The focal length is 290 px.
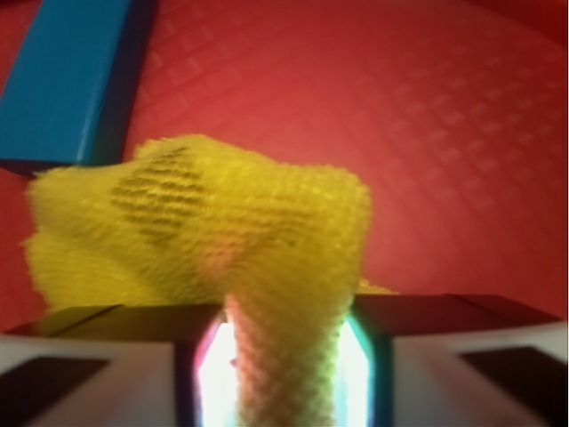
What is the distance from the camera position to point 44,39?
7.9 centimetres

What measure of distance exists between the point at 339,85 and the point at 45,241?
96mm

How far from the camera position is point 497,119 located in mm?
91

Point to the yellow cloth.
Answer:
(284, 356)

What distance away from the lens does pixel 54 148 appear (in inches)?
2.96

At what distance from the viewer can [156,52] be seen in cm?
9.4

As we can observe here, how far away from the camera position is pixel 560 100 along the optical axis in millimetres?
92

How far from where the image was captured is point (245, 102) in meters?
0.092

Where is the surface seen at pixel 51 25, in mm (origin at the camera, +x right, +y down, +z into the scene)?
(-66, -58, 80)

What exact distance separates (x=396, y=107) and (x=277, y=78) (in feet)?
0.128

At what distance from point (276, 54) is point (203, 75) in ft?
0.081

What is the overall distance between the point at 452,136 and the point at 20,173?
137 millimetres

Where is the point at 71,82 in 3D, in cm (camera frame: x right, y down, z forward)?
(-5.6, -3.8, 7.8)

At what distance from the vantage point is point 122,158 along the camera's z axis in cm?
8.9

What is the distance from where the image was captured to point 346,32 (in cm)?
9.5
